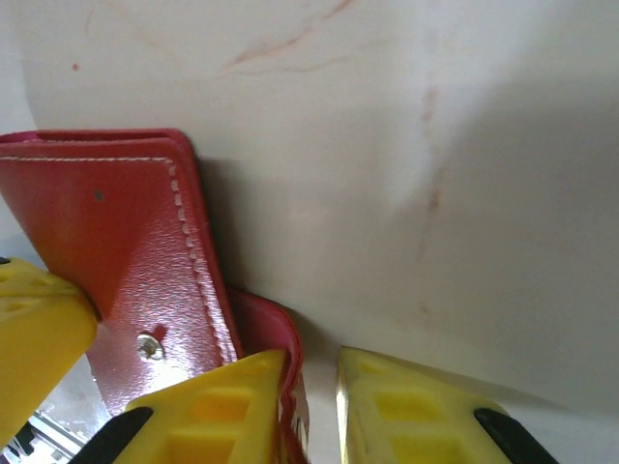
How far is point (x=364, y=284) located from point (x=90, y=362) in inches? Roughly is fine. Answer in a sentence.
Taking depth into account, point (x=364, y=284) and point (x=90, y=362) are 5 in apart.

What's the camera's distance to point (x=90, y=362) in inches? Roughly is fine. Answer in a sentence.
The depth at point (x=90, y=362) is 6 in.

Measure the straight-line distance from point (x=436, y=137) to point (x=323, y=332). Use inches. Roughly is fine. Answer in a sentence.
Between point (x=436, y=137) and point (x=323, y=332), the distance is 2 in.

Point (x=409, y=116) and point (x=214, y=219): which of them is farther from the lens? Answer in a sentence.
Comparing how far point (x=409, y=116) and point (x=214, y=219) are from the camera, the farther is point (x=214, y=219).

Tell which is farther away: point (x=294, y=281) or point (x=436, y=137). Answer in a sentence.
Out of point (x=294, y=281) and point (x=436, y=137), the one further from the camera is point (x=294, y=281).

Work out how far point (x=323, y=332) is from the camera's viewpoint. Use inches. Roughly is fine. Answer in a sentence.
Point (x=323, y=332) has a depth from the camera of 4 in.

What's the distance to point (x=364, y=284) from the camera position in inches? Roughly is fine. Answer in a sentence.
Point (x=364, y=284) sits 3 in from the camera.

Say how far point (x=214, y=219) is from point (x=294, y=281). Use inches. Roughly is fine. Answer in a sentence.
Between point (x=214, y=219) and point (x=294, y=281), the distance is 1 in.

